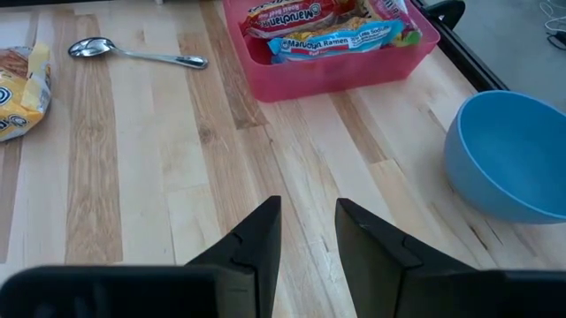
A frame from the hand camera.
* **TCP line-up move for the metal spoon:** left: 26.0 cm, then up: 6.2 cm
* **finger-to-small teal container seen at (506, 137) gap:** 34.8 cm
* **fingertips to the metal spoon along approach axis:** 30.2 cm
